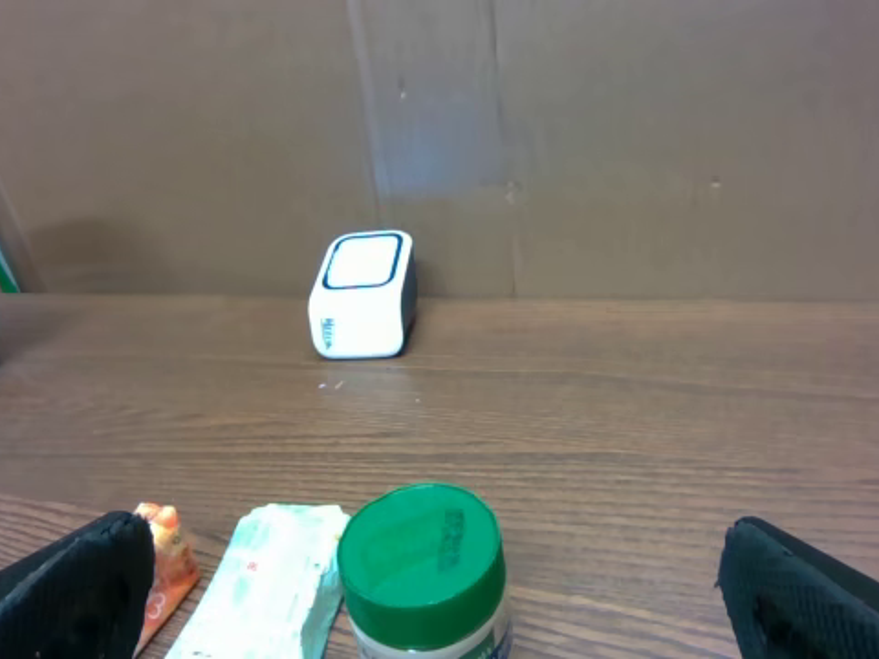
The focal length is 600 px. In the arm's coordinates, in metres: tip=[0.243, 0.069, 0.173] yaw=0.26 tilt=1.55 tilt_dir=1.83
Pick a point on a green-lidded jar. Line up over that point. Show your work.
Green-lidded jar: at (422, 561)
Going straight down, the gripper lands: below the picture
Gap right in the picture ≈ -0.020 m
Gap up in the picture ≈ 0.094 m
Picture right, in the arm's axes = (cos(yaw), sin(yaw)) = (cos(0.26), sin(0.26)) = (0.966, 0.257)
Picture up, in the arm's axes = (-sin(yaw), cos(yaw)) = (-0.257, 0.966)
Move = gap right · picture right + gap up · picture up = -0.020 · (0.966, 0.257) + 0.094 · (-0.257, 0.966) = (-0.043, 0.086) m
New position = tip + move = (0.243, 0.069) + (-0.043, 0.086) = (0.200, 0.155) m
Length of the move = √((-0.043)² + 0.086²) = 0.096 m
Lined up before moving (within 0.02 m)? 0.096 ≥ 0.02, so no
